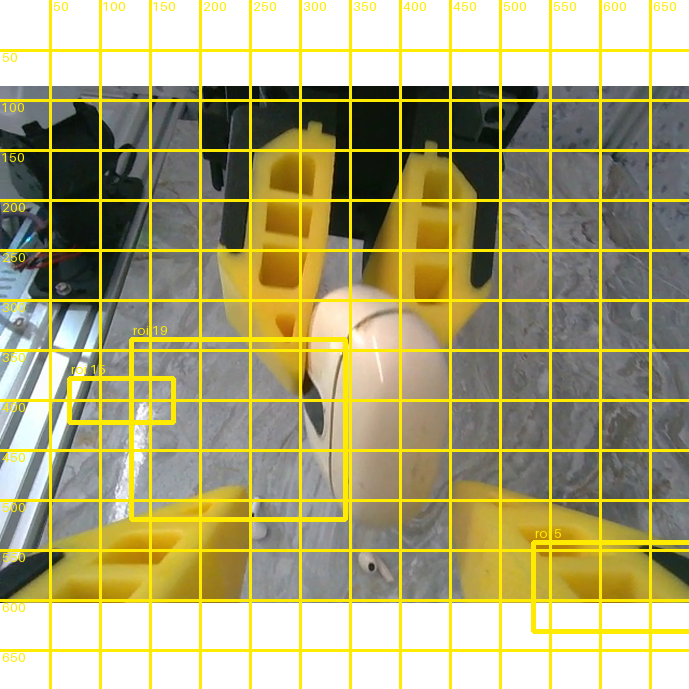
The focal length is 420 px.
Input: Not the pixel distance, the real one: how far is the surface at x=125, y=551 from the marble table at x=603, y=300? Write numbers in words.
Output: fifty-seven centimetres
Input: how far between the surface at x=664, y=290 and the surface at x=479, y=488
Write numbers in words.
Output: sixty centimetres
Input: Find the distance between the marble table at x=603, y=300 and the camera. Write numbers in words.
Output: fifty-one centimetres
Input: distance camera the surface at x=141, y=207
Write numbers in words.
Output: fifty-two centimetres
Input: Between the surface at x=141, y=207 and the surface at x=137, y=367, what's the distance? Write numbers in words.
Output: twenty-three centimetres
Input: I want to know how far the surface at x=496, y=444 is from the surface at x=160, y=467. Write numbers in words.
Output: thirty centimetres
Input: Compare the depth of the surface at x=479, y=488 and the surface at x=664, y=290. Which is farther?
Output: the surface at x=664, y=290
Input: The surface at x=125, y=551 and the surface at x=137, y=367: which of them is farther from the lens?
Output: the surface at x=137, y=367
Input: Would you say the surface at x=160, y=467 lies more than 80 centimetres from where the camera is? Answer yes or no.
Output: no
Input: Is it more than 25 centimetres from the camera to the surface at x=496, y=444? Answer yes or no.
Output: yes
